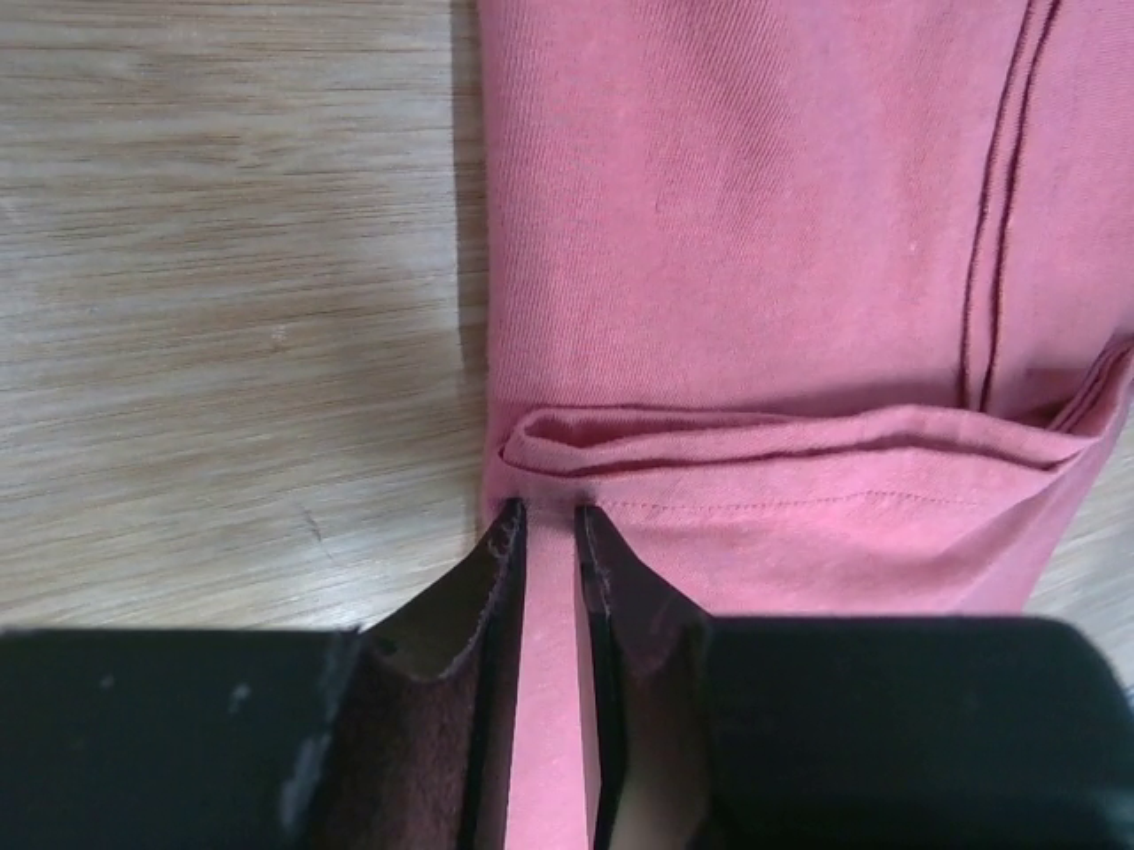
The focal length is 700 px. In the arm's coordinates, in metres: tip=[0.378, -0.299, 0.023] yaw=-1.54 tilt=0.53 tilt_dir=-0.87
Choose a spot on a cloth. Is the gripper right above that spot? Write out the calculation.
Cloth: at (812, 243)
Spot straight below the gripper: (552, 513)
Offset right in the image ≈ 0.058 m
Offset up in the image ≈ 0.052 m
Image right, in the arm's axes = (cos(yaw), sin(yaw)) = (cos(-1.54), sin(-1.54)) = (0.031, -1.000)
Image up, in the arm's axes = (-sin(yaw), cos(yaw)) = (1.000, 0.031)
Move = offset right × image right + offset up × image up = 0.058 × (0.031, -1.000) + 0.052 × (1.000, 0.031) = (0.054, -0.056) m
Goal = tip + move = (0.378, -0.299) + (0.054, -0.056) = (0.432, -0.355) m
Length of the move = √(0.054² + (-0.056)²) = 0.078 m
Lined up (within 0.02 m)? 0.078 ≥ 0.02, so no
